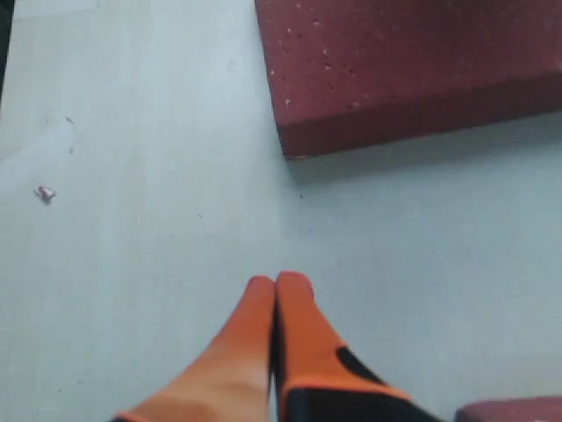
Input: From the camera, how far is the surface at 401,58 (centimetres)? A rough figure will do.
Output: Depth: 21 cm.
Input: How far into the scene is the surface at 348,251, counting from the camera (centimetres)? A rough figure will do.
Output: I'd estimate 23 cm.
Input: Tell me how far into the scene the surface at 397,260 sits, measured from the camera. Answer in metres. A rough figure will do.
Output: Looks like 0.22 m.
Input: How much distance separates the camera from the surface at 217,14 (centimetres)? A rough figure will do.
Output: It's roughly 28 cm from the lens.
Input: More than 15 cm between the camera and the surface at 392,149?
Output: Yes.
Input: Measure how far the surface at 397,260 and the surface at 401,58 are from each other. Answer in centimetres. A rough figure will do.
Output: Somewhere around 10 cm.
